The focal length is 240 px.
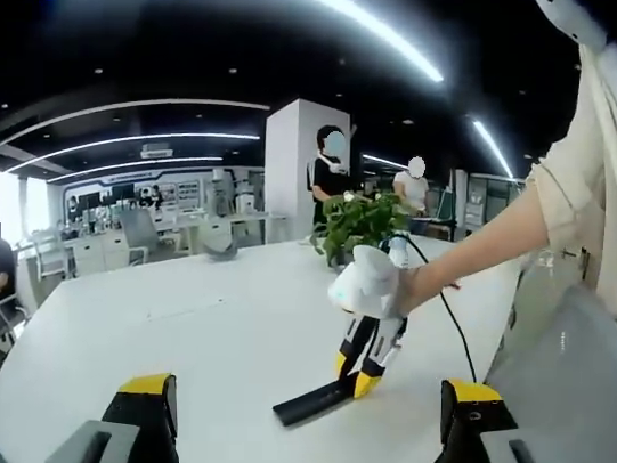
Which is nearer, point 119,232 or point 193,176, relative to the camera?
point 119,232

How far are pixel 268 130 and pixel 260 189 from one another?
1.305 meters

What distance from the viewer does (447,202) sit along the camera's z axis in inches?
70.02

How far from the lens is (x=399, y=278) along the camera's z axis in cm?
25.7

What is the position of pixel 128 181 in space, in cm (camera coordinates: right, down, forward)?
(-383.4, -120.0, 402.1)

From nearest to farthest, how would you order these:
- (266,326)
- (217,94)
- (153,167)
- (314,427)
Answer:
(314,427) → (266,326) → (217,94) → (153,167)

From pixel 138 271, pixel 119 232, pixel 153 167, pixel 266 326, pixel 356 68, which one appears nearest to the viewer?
pixel 266 326

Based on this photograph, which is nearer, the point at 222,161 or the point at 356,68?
the point at 356,68

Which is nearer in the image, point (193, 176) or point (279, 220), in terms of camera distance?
point (279, 220)

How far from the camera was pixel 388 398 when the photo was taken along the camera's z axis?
26.9 cm

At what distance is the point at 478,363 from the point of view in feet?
1.008

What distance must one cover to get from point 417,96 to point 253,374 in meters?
3.896

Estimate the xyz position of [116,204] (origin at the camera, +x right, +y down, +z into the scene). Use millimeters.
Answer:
(-4100, -730, 3945)

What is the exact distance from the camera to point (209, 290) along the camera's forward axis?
2.190 ft

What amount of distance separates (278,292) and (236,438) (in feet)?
1.560

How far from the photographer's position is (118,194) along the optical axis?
3.932 metres

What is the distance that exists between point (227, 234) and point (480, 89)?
3.963m

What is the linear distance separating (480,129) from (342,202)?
394.4cm

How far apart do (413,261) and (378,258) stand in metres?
0.856

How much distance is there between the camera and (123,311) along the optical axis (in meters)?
0.485

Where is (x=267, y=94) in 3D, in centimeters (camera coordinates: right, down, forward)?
(-67.0, -228.7, 346.5)

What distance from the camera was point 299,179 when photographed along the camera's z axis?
10.998ft

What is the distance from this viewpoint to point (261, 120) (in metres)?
4.205
